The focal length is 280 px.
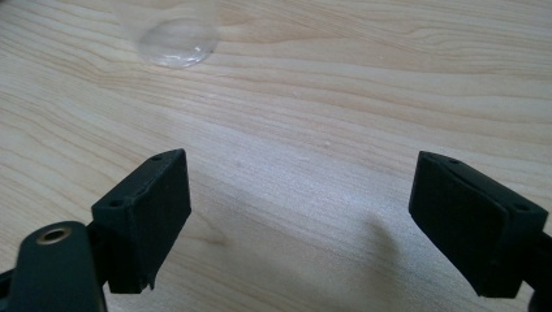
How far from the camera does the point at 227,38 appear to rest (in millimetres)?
170

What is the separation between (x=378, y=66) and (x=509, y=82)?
7.0 centimetres

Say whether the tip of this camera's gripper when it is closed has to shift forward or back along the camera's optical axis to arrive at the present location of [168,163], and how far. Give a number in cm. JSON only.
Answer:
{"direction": "back", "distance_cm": 2.9}

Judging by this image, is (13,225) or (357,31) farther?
(357,31)

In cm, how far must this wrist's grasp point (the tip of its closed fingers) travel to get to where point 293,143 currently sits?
2.5

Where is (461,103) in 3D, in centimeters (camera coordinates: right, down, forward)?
(9.6, -2.8, 14.4)

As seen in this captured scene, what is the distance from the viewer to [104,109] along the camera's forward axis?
144 millimetres

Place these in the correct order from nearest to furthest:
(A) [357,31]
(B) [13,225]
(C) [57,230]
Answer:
1. (C) [57,230]
2. (B) [13,225]
3. (A) [357,31]

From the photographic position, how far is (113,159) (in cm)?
12.9

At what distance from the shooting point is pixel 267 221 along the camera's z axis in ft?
0.375

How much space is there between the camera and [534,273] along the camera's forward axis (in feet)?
0.201

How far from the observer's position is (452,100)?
0.145 m

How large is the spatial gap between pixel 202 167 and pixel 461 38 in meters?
0.169

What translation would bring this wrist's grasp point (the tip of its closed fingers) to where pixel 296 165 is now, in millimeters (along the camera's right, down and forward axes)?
(1, -4, 15)

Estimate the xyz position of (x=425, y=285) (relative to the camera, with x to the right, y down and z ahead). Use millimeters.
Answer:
(55, 47, 102)

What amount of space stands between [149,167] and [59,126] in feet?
0.305

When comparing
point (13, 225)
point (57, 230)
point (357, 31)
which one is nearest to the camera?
point (57, 230)

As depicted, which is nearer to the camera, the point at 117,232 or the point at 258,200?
the point at 117,232

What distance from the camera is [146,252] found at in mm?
68

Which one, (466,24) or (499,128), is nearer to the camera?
(499,128)

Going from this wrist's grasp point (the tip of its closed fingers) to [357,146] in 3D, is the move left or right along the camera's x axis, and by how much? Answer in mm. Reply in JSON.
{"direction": "right", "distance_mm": 29}

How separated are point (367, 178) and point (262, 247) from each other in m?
0.054

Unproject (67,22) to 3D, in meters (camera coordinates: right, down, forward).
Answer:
(-0.133, -0.086, 0.180)

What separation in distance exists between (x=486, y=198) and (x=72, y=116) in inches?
6.83

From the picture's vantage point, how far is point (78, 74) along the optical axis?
157mm

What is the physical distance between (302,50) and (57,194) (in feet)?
0.465

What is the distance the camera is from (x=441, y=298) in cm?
10.0
